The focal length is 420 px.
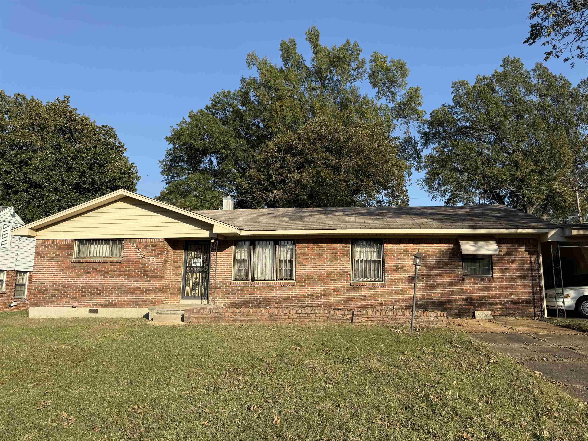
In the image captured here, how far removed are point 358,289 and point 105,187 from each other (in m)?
24.8

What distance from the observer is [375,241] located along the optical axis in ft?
45.2

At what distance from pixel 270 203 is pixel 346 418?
989 inches

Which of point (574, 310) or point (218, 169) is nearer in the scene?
point (574, 310)

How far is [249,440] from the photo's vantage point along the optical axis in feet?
15.1

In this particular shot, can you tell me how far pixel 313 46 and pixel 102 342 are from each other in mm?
34849

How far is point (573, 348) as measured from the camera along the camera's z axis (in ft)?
27.9

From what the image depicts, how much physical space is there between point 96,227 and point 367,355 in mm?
10680

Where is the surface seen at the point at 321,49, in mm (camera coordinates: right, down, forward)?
(2471, -15605, 38312)

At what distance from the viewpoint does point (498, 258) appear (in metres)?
13.2

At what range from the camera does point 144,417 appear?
17.4 ft

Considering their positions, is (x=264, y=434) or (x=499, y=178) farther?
(x=499, y=178)

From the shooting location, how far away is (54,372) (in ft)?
24.5

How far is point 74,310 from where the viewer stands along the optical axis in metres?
13.9

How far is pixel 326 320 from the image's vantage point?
10.9 meters

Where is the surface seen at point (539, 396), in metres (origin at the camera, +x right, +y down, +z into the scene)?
(3.23, 2.32, 5.52)

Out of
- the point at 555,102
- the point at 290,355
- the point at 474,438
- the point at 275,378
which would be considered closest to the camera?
the point at 474,438

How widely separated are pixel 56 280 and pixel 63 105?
22.9 meters

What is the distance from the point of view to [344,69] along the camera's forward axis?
3769 cm

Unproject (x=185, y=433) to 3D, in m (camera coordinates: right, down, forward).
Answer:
(-1.24, 2.45, 4.83)

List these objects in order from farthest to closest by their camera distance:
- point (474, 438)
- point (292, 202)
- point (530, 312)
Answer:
point (292, 202)
point (530, 312)
point (474, 438)

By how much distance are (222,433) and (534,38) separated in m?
12.5
